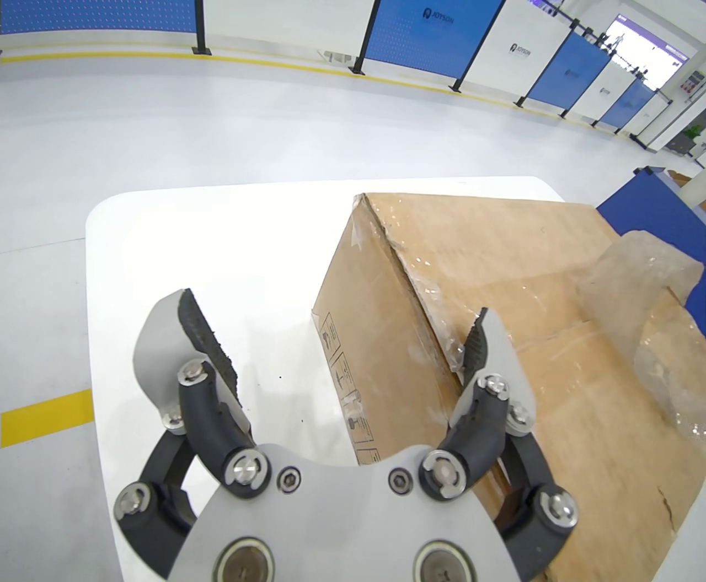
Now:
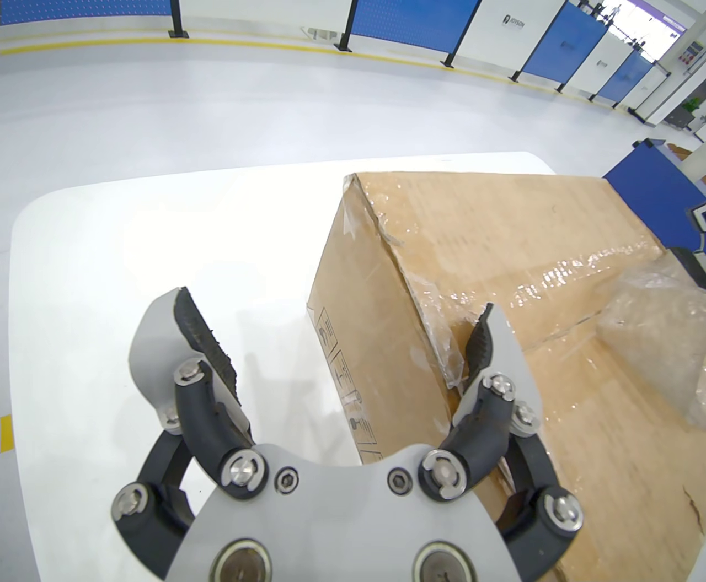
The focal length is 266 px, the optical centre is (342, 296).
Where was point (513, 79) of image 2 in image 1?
[518, 104]
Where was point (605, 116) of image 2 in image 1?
[607, 142]
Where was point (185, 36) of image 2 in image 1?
[208, 53]
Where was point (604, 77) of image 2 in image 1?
[606, 104]
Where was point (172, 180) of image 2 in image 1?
[226, 192]
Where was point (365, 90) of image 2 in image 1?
[377, 111]
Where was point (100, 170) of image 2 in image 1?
[125, 176]
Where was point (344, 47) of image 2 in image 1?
[358, 70]
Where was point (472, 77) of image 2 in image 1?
[479, 102]
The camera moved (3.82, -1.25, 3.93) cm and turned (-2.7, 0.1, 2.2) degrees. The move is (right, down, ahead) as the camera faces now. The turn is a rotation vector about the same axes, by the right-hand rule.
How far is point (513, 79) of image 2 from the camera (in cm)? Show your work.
Same point in image 1: (518, 104)
Lens distortion: too large to triangulate
Estimated depth ~ 355.6 cm
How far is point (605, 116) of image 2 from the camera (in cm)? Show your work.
Same point in image 1: (607, 142)
Lens distortion: too large to triangulate
Estimated depth ~ 436.5 cm
